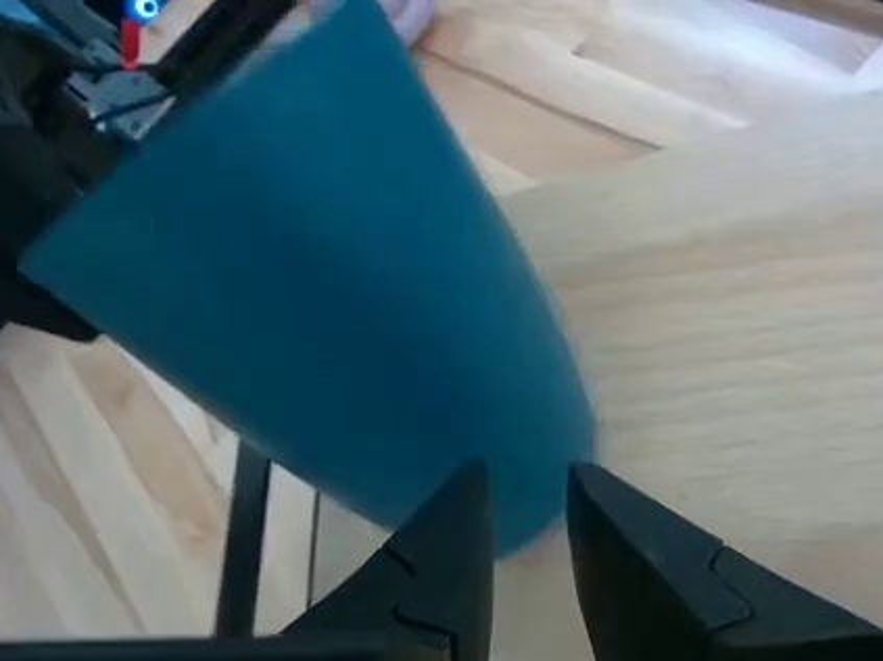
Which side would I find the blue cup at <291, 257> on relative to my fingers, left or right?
Left.
